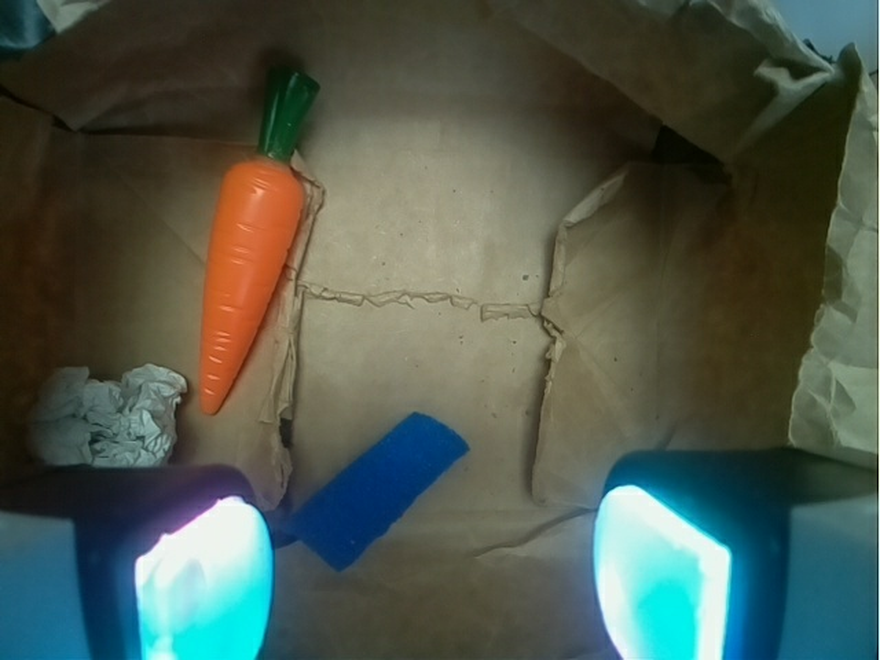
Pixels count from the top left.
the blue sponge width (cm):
3
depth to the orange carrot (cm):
16
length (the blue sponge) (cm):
7
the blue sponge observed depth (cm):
17
